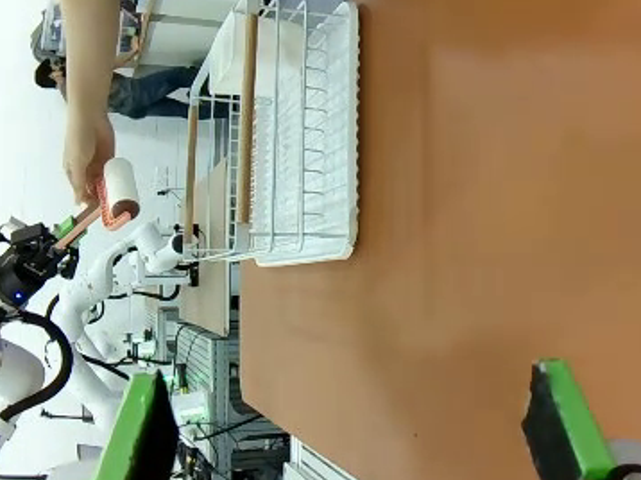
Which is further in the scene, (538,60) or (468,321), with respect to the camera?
(468,321)

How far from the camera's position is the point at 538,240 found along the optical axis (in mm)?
464

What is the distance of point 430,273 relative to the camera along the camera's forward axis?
2.044 feet

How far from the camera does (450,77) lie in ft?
1.975

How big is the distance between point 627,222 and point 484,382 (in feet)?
0.663

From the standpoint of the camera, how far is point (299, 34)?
848 millimetres

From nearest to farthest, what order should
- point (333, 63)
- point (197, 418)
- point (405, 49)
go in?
1. point (405, 49)
2. point (333, 63)
3. point (197, 418)

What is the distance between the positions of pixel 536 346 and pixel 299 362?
0.607 metres

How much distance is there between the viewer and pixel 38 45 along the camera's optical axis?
3.421m

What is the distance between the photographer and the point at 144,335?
3.056 m

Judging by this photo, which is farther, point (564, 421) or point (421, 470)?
point (421, 470)

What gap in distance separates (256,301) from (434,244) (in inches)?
29.67

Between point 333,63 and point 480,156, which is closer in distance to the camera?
point 480,156

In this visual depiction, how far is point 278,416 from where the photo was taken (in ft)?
3.734

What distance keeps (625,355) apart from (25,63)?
12.588 ft

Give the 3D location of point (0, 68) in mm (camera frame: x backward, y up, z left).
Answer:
(-3426, 990, 1900)

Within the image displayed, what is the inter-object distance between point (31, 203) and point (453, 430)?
134.43 inches

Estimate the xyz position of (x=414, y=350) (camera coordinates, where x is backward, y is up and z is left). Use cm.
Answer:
(-64.7, -11.2, -9.5)

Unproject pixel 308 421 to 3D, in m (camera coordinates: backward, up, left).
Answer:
(-0.962, -0.277, 0.020)

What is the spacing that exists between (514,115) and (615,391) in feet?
0.770

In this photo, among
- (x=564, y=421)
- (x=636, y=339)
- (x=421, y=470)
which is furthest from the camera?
(x=421, y=470)

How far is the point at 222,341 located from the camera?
209.2cm

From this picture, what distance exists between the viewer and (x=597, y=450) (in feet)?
0.343
